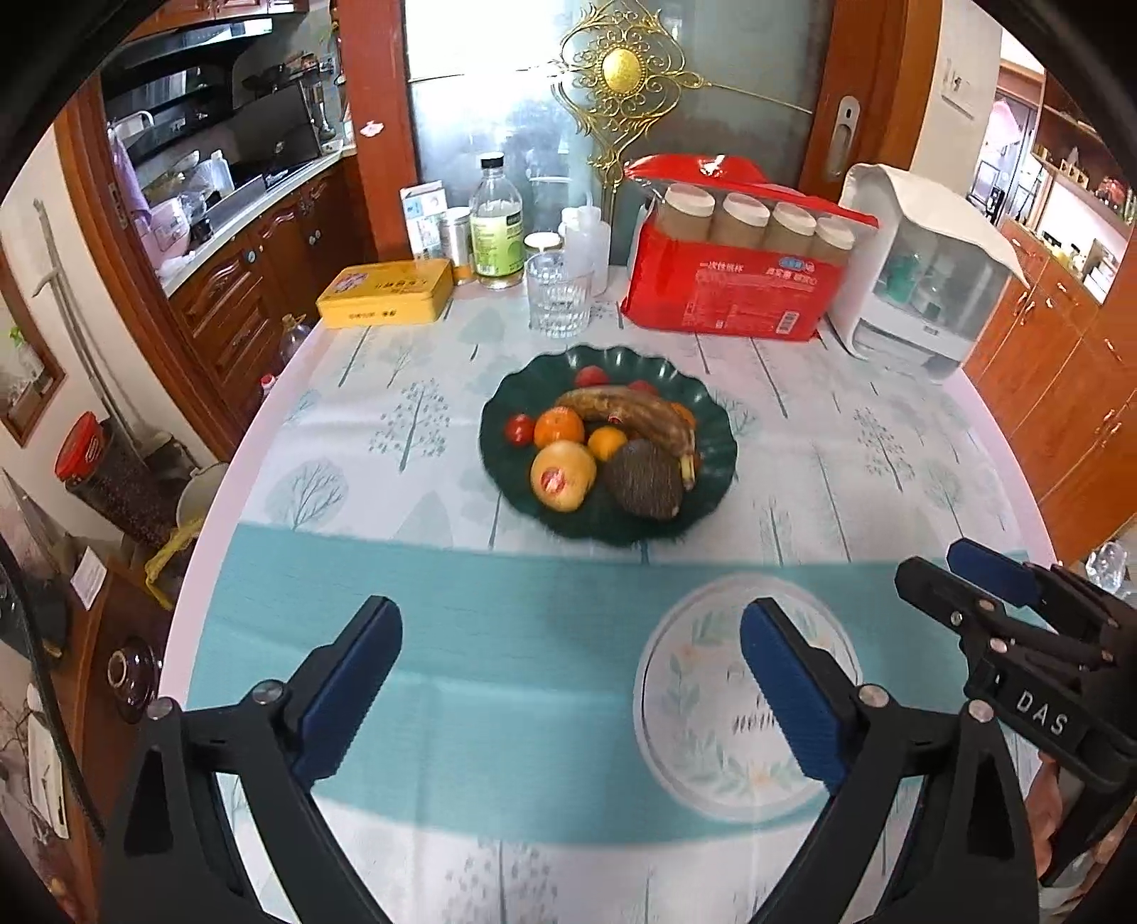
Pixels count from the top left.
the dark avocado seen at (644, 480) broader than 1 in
yes

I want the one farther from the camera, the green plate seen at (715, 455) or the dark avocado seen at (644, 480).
the green plate

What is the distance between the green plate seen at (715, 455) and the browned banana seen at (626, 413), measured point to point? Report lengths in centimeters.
9.8 cm

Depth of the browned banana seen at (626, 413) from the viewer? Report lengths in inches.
14.7 in

